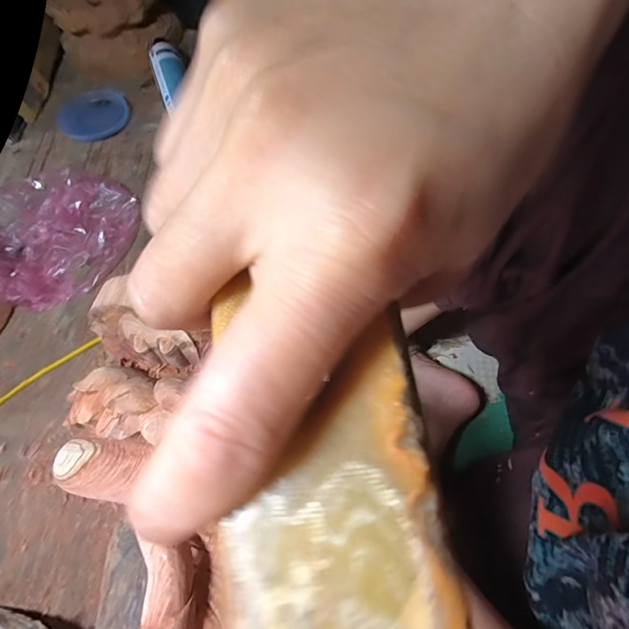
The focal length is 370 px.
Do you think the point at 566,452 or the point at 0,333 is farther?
the point at 0,333

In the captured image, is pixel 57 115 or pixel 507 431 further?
pixel 57 115

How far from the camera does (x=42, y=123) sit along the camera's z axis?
76.7cm

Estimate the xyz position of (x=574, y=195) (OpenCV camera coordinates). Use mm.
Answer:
(134, -61, 191)

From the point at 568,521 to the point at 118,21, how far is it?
3.433ft

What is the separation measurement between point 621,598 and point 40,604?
21.86 inches

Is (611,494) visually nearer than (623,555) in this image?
No

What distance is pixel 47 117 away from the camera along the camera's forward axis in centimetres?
77.5

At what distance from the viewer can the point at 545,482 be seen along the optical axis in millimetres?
275

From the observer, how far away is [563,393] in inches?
13.07

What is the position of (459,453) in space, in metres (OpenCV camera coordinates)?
(0.180, 0.173, 0.462)

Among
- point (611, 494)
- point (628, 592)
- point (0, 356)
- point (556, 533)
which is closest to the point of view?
point (628, 592)

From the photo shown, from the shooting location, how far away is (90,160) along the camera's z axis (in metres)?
0.713

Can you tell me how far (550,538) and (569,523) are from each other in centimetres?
2.4

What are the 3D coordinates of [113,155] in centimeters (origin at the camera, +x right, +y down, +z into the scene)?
(-38.7, -30.7, 71.7)

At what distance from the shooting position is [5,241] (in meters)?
0.575

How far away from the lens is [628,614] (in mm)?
184

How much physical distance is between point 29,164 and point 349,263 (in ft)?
3.003

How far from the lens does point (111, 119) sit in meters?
0.748

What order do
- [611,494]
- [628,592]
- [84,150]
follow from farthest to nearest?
[84,150]
[611,494]
[628,592]

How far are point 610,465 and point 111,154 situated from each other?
33.56 inches

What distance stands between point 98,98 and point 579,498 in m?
0.994

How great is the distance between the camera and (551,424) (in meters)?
0.353
